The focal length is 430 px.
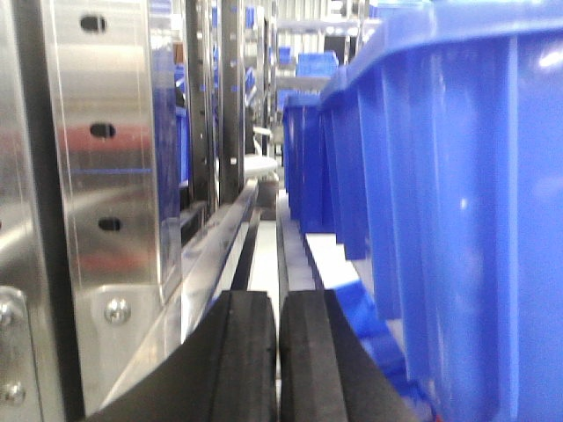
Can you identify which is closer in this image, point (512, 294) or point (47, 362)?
point (512, 294)

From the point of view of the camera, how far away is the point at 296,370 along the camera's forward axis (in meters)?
0.079

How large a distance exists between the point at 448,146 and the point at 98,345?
0.220 m

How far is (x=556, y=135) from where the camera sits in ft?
0.504

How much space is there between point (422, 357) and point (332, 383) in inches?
6.02

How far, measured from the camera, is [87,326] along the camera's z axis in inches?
10.03

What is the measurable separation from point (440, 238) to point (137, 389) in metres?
0.138

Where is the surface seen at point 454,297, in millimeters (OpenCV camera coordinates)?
(75, 43, 179)

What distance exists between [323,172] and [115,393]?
1.208ft

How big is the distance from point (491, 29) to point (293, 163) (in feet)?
1.368

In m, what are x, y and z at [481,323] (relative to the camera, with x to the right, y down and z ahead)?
(0.085, 0.052, 0.177)

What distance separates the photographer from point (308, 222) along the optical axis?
547mm

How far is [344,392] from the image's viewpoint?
0.072 m

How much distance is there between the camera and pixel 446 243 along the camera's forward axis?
0.574 feet

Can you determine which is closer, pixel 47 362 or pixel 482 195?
pixel 482 195

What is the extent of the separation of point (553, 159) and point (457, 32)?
0.186ft

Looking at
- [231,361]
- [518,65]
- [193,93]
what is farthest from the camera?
[193,93]

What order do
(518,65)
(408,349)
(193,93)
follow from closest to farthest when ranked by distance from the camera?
(518,65) < (408,349) < (193,93)

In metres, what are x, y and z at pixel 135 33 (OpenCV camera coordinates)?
(-0.066, -0.078, 0.214)

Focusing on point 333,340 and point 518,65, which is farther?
point 518,65

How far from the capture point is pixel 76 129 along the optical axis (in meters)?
0.222

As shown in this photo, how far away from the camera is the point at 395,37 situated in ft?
0.542

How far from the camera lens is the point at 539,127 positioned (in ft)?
0.501
